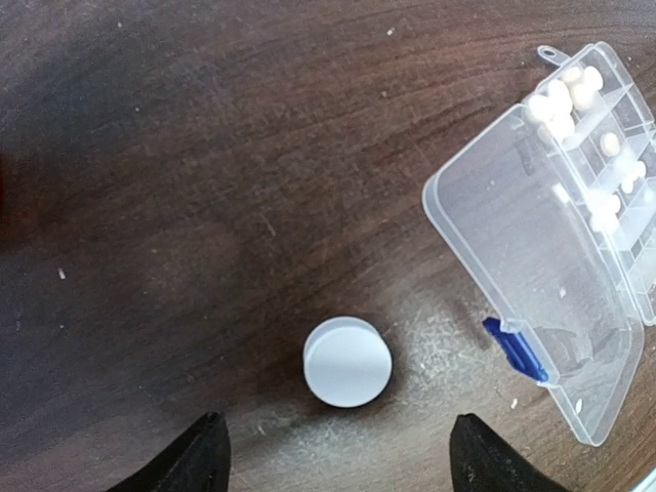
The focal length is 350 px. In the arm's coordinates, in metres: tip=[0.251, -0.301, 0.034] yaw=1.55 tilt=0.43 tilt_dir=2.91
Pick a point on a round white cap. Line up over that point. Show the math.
Round white cap: at (346, 358)
Where the gripper would land: (336, 414)
Error right in the image ≈ 0.003 m
Error up in the image ≈ 0.021 m
Image right, in the arm's axes = (cos(yaw), sin(yaw)) = (cos(1.55), sin(1.55)) = (0.021, 1.000)
Image up, in the arm's axes = (-sin(yaw), cos(yaw)) = (-1.000, 0.021)
Move = error right × image right + error up × image up = 0.003 × (0.021, 1.000) + 0.021 × (-1.000, 0.021) = (-0.021, 0.003) m
New position = tip + move = (0.251, -0.301) + (-0.021, 0.003) = (0.230, -0.298) m
Distance to move = √((-0.021)² + 0.003²) = 0.021 m
Lined up already (within 0.02 m)? 0.021 ≥ 0.02, so no
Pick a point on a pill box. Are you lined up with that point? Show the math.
Pill box: at (525, 205)
Where the gripper would land: (336, 414)
Error right in the image ≈ 0.075 m
Error up in the image ≈ 0.074 m
Image right, in the arm's axes = (cos(yaw), sin(yaw)) = (cos(1.55), sin(1.55)) = (0.021, 1.000)
Image up, in the arm's axes = (-sin(yaw), cos(yaw)) = (-1.000, 0.021)
Move = error right × image right + error up × image up = 0.075 × (0.021, 1.000) + 0.074 × (-1.000, 0.021) = (-0.072, 0.077) m
New position = tip + move = (0.251, -0.301) + (-0.072, 0.077) = (0.179, -0.224) m
Distance to move = √((-0.072)² + 0.077²) = 0.105 m
Lined up (within 0.02 m)? 0.105 ≥ 0.02, so no
